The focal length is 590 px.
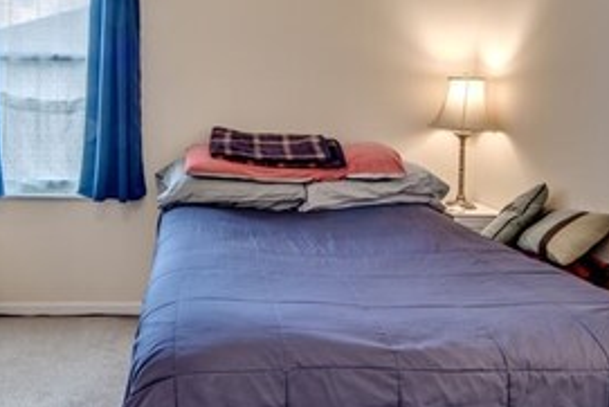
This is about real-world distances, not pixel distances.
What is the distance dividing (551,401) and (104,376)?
73.2 inches

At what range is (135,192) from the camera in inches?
123

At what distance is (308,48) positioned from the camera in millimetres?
3284

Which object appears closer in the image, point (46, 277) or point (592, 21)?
point (592, 21)

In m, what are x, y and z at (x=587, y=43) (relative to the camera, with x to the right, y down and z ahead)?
(1.19, -0.71, 2.68)

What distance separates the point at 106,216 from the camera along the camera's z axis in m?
3.21

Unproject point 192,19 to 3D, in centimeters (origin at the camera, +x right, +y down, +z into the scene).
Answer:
(-63, -103, 311)

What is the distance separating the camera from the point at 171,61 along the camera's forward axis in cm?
313

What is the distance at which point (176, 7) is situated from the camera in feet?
10.1

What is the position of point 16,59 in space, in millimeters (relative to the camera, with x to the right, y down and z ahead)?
(-1593, -786, 2967)

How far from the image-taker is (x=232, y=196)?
2712mm

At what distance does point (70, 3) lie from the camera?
2.96 m

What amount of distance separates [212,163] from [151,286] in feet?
3.90

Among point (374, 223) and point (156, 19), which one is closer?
point (374, 223)

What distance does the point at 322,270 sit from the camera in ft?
6.36

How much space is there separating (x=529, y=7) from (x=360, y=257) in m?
1.77

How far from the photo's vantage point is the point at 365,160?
3.07m

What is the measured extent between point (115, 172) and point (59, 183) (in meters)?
0.36

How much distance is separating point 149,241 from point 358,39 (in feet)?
5.39

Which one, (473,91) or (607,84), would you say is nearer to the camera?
(607,84)

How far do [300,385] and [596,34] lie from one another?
207 centimetres
